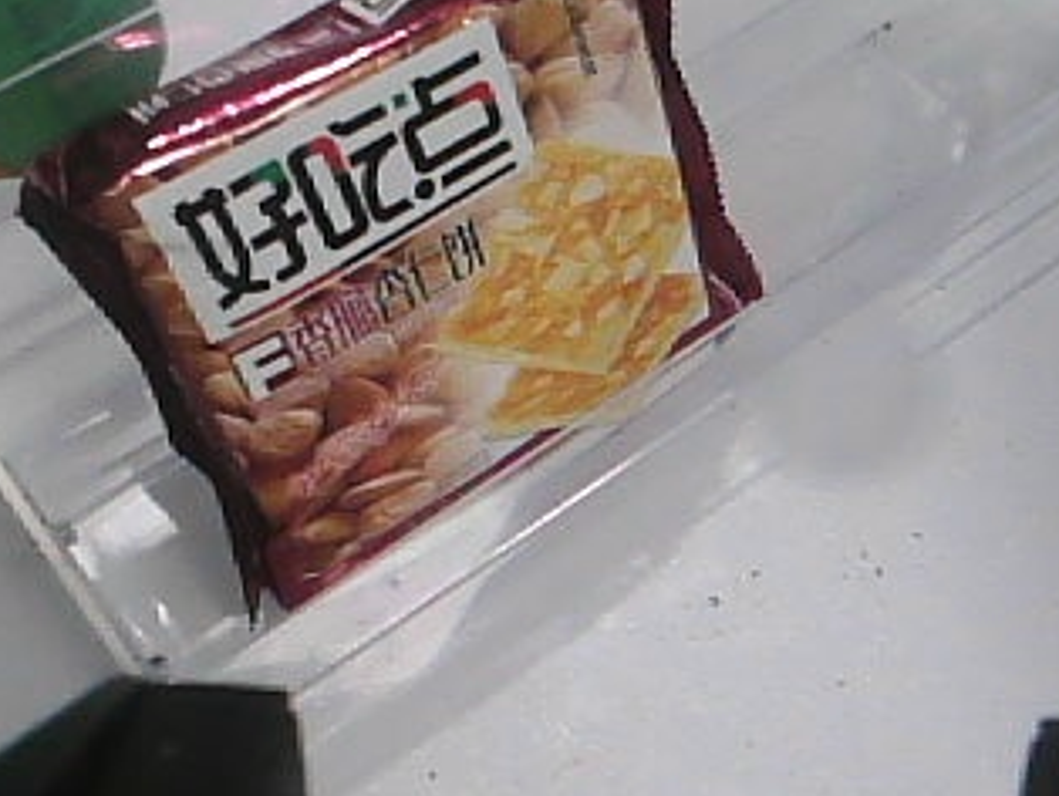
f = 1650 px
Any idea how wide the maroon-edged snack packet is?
13.5 centimetres.

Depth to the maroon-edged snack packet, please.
34.2 centimetres.

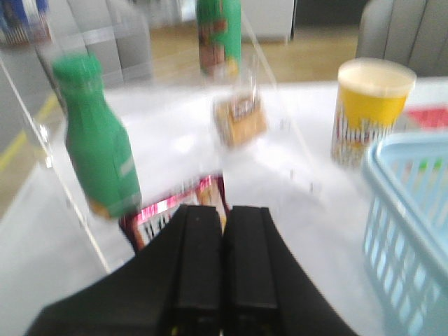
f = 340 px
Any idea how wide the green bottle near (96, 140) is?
5.9 centimetres.

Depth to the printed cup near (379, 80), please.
58.5 centimetres.

